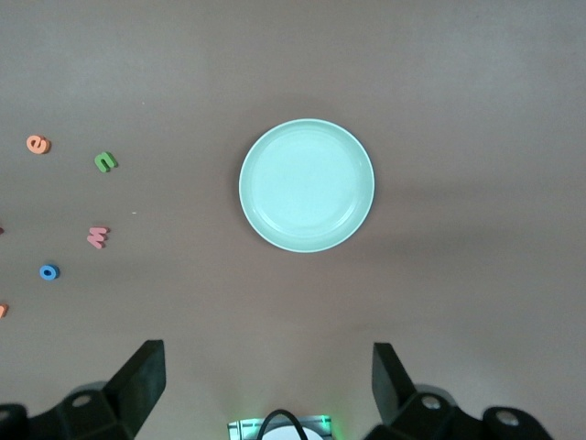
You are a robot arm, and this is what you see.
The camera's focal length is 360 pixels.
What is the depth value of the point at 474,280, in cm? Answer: 60.4
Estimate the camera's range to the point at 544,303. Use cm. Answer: 62.3
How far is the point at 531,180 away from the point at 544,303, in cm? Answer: 23.2
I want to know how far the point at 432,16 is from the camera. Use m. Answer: 0.483
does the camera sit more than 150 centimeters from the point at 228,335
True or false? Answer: False
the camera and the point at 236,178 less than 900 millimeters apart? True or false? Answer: True
